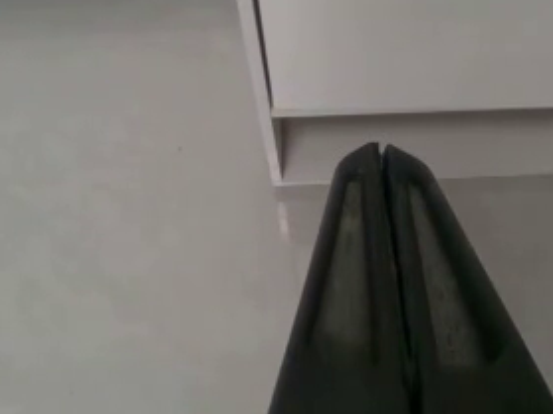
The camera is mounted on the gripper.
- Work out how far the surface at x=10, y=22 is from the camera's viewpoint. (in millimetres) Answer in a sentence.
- The surface at x=10, y=22 sits about 684 mm away.
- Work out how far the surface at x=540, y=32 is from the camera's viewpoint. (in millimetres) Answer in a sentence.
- The surface at x=540, y=32 sits about 392 mm away.
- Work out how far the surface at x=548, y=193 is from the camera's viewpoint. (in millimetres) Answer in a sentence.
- The surface at x=548, y=193 sits about 579 mm away.
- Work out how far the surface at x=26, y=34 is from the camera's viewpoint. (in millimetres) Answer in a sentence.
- The surface at x=26, y=34 sits about 677 mm away.
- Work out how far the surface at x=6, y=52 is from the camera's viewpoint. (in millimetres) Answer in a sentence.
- The surface at x=6, y=52 sits about 670 mm away.
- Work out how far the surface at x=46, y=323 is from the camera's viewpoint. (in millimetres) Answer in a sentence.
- The surface at x=46, y=323 sits about 558 mm away.
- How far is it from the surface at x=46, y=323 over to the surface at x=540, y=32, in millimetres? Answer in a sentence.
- I'd say 443 mm.
